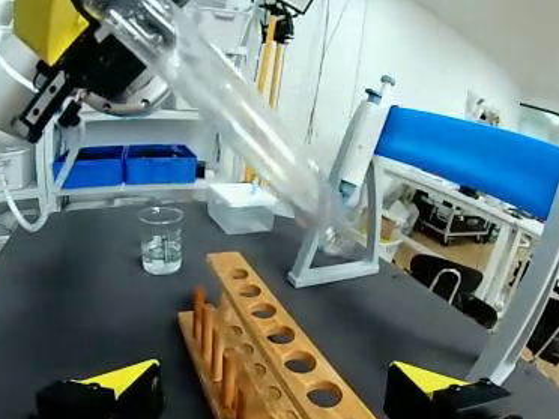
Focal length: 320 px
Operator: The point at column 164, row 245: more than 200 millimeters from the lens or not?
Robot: yes
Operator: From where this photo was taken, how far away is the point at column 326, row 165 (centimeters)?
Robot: 294.9
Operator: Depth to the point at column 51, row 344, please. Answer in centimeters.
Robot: 25.2
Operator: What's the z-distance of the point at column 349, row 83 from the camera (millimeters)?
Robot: 2781
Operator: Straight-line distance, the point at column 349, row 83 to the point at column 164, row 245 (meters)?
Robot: 2.799
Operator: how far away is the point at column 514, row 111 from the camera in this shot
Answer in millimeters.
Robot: 4365
